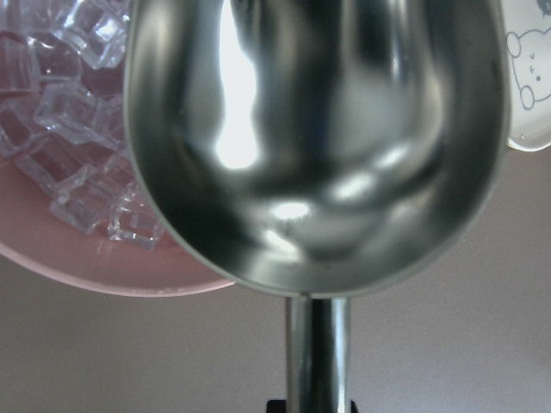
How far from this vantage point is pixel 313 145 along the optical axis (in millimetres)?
121

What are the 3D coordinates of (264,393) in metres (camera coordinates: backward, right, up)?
(-0.285, -0.008, -0.135)

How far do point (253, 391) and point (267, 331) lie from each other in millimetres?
44

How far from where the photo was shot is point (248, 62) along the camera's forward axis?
119mm

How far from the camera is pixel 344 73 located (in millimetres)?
119

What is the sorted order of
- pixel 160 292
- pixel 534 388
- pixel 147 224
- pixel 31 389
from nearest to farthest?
pixel 160 292, pixel 147 224, pixel 31 389, pixel 534 388

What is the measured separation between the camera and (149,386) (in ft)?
0.868

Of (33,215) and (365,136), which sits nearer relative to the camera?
(365,136)

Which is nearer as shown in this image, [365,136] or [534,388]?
[365,136]

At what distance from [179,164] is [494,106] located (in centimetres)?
9.6

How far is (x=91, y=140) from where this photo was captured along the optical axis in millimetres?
194

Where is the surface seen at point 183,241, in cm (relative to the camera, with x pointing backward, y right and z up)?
(-11.3, -2.6, -1.0)

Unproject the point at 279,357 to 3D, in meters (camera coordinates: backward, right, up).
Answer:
(-0.285, 0.002, -0.109)

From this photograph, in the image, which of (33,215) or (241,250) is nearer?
(241,250)

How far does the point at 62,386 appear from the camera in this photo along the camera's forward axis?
251 millimetres

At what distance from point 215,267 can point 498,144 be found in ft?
0.304

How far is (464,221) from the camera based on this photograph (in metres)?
0.123

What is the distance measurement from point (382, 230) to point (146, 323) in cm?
19.5

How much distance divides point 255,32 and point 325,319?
8.4cm

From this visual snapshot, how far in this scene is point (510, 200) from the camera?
31.9 cm

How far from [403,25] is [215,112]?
60 millimetres

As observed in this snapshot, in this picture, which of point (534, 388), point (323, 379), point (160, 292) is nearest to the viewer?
point (323, 379)

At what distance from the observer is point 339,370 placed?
108 millimetres
